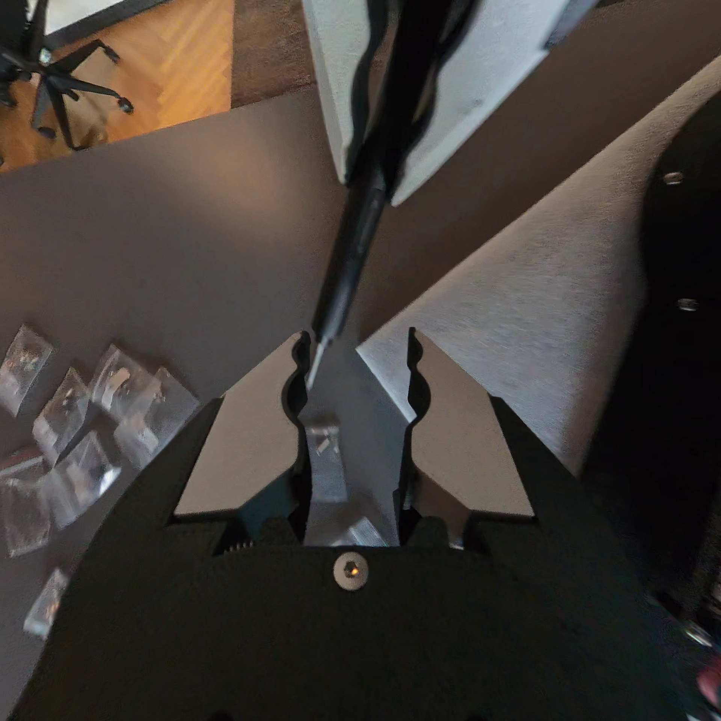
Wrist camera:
[request] Guess how far the office chair @ (58,78) is from the lens.
[reply] 1.594 m
[request] How far does the dark table @ (175,234) lie from the point of view of this shot?
[reply] 0.217 m
[request] Need depth of point (112,4) from the camera.
[reply] 1.743 m
[request] Checking: how far is point (62,409) from my camera right now?
[reply] 0.228 m
[request] Work out how far the grey foam sheet @ (527,312) is from the camera's viewpoint.
[reply] 0.150 m
